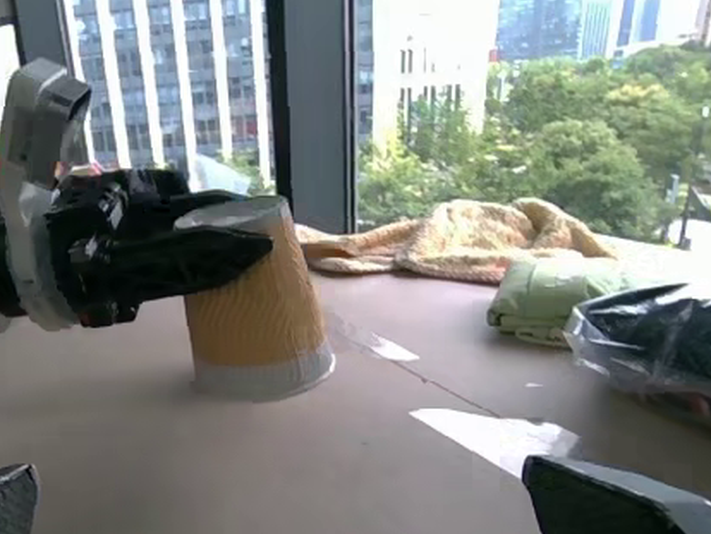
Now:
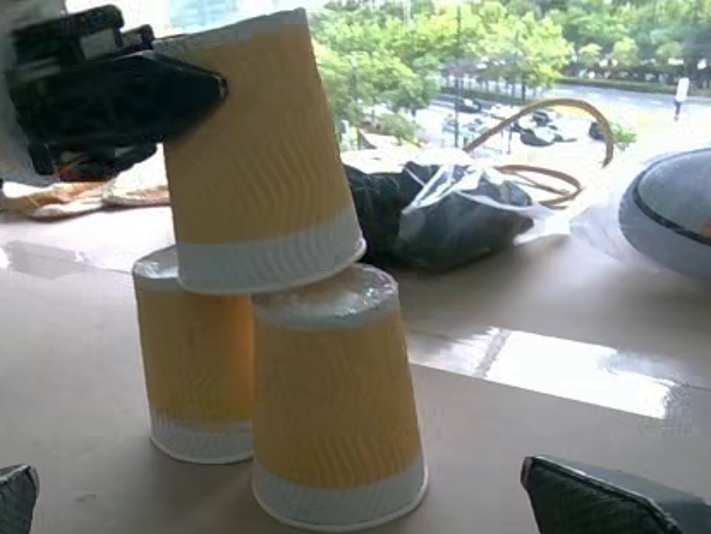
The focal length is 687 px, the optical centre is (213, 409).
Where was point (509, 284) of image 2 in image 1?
out of view
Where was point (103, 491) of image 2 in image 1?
out of view
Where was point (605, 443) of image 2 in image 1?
out of view
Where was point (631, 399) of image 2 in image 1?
out of view
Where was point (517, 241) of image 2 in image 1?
out of view
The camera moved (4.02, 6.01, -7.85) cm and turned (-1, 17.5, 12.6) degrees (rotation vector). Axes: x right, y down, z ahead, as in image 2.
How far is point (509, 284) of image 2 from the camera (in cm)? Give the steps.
Same point in image 1: out of view, so can't triangulate
Depth ~ 42.6 cm
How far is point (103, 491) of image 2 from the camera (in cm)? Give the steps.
Same point in image 1: out of view, so can't triangulate
Depth ~ 30.6 cm
